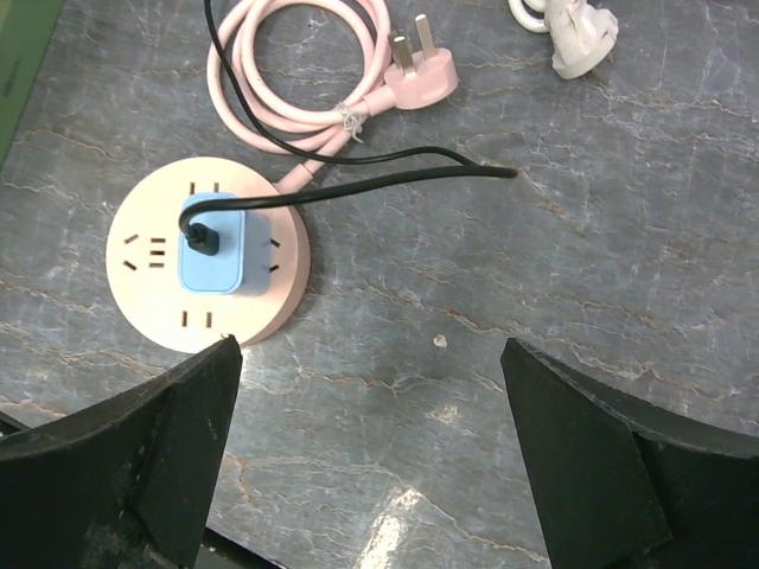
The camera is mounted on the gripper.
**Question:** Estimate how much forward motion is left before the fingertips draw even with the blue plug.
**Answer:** 4.7 centimetres

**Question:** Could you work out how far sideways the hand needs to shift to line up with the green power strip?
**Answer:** left 19.4 centimetres

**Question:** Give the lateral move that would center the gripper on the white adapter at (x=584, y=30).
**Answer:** right 10.4 centimetres

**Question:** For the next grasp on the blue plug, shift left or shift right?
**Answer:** left

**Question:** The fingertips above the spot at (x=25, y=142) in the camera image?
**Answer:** no

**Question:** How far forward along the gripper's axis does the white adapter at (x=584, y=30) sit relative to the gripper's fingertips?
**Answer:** 15.9 centimetres

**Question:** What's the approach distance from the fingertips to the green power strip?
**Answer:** 20.3 centimetres

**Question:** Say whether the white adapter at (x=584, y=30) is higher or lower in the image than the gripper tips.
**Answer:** higher

